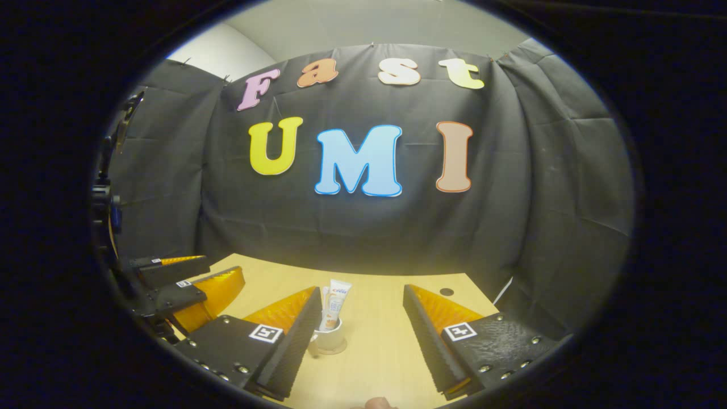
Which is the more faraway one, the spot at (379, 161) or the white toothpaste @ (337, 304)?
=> the spot at (379, 161)
